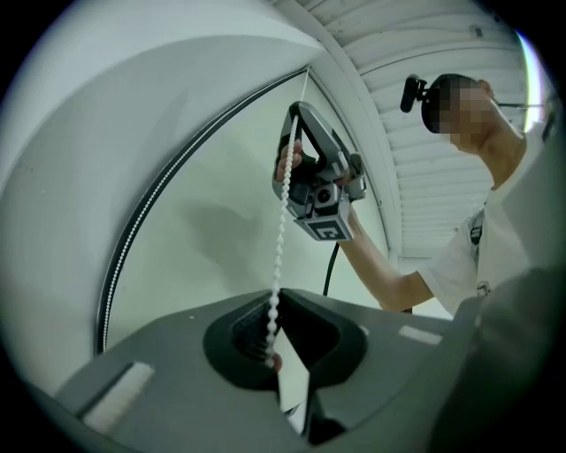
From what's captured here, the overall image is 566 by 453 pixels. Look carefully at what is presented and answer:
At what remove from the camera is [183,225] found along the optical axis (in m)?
0.218

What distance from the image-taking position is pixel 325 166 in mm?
173

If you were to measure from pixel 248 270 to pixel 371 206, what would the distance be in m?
1.433

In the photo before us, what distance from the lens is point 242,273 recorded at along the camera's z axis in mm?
289

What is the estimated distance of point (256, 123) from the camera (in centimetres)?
34.8

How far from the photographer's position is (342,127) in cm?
85.7

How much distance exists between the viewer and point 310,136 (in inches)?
5.66

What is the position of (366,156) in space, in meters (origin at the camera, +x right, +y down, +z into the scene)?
(0.783, -0.625, 1.013)

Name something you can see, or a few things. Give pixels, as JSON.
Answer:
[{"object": "chain", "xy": [281, 231]}]

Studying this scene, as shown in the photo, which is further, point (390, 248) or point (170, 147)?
point (390, 248)

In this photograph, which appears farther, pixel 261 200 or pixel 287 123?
pixel 261 200

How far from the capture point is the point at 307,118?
0.127 meters

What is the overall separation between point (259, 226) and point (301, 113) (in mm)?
255

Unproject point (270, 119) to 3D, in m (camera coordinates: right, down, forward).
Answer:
(-0.035, -0.355, 0.383)

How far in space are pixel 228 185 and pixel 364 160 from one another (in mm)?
1276

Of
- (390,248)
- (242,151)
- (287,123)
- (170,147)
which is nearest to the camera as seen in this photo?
(287,123)

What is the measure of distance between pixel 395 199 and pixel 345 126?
1.269 metres

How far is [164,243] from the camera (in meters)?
0.192
